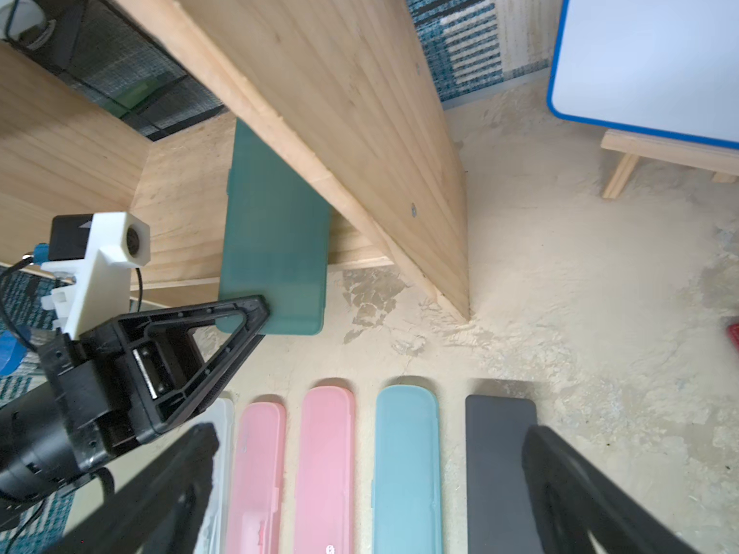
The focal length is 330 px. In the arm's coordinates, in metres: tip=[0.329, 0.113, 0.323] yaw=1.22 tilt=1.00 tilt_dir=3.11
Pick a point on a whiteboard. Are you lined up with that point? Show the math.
Whiteboard: at (698, 57)
Going straight down, the gripper lands at: (494, 440)
Offset right in the image ≈ 0.203 m
Offset up in the image ≈ 0.246 m
Image right, in the arm's axes = (cos(yaw), sin(yaw)) = (cos(1.22), sin(1.22)) = (0.344, 0.939)
Image up, in the arm's axes = (-sin(yaw), cos(yaw)) = (-0.939, 0.344)
Move = offset right * image right + offset up * image up = 0.203 * (0.344, 0.939) + 0.246 * (-0.939, 0.344) = (-0.161, 0.275) m
Target = tip + move = (0.329, 0.113) + (-0.161, 0.275) = (0.168, 0.388) m
Length of the move = sqrt((-0.161)^2 + 0.275^2) = 0.319 m
Lined up (within 0.02 m)? 0.319 >= 0.02, so no
